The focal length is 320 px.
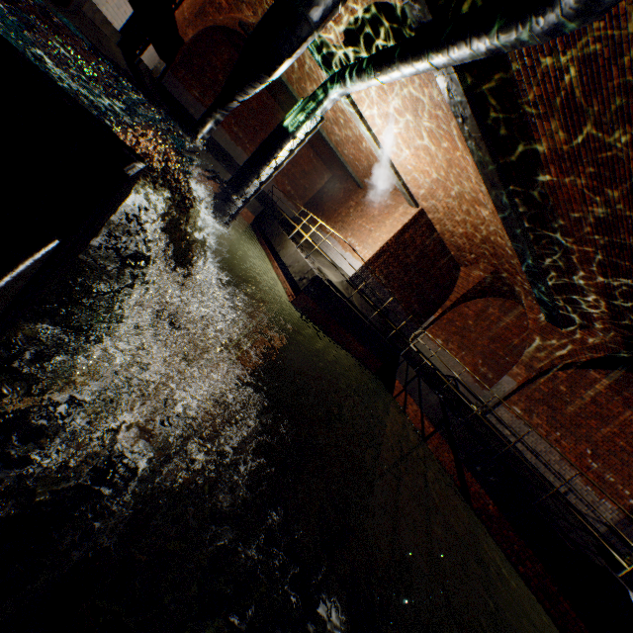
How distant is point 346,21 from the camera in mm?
7508

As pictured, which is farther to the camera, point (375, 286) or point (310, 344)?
point (375, 286)

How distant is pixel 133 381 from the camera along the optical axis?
799 cm

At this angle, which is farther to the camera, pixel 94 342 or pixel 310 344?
pixel 310 344

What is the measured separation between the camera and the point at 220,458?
27.8ft

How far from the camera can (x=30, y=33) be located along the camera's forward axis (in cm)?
319

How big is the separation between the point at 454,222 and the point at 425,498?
9081mm

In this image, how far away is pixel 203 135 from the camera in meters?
12.7

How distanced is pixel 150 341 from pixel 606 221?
37.7 feet

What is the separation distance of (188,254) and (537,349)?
12.1m

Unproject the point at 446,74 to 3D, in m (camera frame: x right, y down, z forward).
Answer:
(2.32, -4.31, 5.64)

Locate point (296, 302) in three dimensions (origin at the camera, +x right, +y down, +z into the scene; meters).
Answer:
(-0.63, -0.44, 9.79)

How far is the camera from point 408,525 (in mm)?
8797

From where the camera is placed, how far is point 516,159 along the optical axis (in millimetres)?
6227

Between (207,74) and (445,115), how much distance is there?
14509 mm

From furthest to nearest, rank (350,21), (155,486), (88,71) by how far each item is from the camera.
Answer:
(350,21) → (155,486) → (88,71)

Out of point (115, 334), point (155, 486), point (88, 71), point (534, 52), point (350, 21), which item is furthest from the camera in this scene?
point (115, 334)

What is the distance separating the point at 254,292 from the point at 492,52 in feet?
31.0

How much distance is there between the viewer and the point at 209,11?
36.8ft

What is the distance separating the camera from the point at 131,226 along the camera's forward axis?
13.6 metres

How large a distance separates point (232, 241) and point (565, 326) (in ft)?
51.7

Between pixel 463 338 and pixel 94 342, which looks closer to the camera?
pixel 94 342

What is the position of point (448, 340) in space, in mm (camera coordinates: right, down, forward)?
(5785, 1062, 13867)
